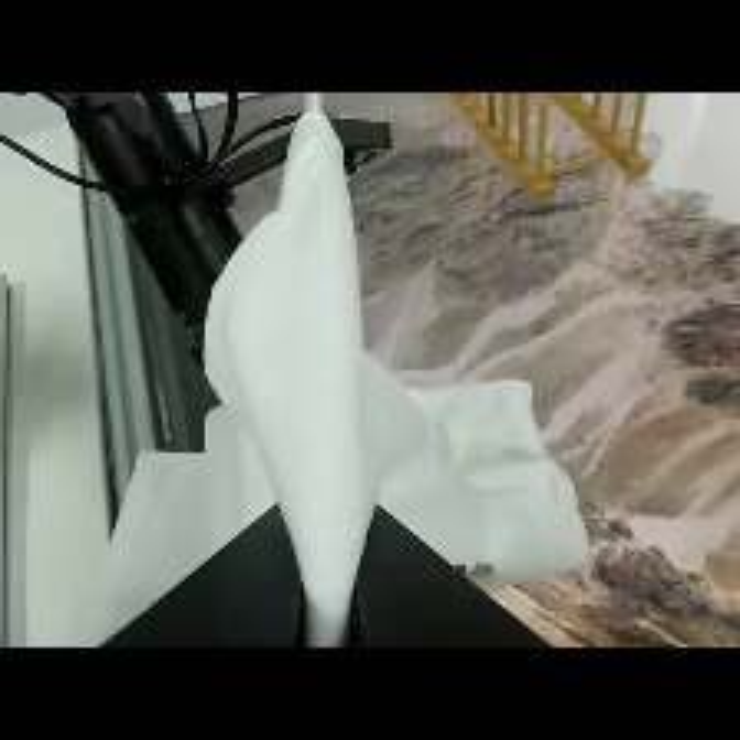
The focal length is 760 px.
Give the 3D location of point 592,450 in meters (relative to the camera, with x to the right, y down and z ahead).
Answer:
(0.188, 0.029, 0.526)

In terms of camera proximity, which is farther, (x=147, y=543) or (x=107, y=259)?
(x=107, y=259)

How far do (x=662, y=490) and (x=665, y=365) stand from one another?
111 millimetres

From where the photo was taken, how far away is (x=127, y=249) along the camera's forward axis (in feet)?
2.64

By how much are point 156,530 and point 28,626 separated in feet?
0.35

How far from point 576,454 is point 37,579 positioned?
39.6 cm

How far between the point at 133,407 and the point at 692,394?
43.8 cm

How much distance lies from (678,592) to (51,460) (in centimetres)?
47.3

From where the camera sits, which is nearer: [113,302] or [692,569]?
[692,569]

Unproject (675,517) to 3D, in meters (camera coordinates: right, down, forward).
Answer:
(0.226, 0.069, 0.484)

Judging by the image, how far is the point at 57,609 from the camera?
1.749 ft

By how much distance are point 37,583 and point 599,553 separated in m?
0.39

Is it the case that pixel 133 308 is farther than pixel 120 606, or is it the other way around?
pixel 133 308

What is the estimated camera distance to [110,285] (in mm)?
767

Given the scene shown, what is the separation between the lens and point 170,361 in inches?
26.63

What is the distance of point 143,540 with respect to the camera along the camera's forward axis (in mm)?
553

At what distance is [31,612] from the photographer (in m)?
0.54

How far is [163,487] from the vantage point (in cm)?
58.0

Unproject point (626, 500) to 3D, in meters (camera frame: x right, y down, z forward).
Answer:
(0.200, 0.060, 0.498)

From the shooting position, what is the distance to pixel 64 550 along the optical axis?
22.24 inches

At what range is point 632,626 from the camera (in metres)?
0.45
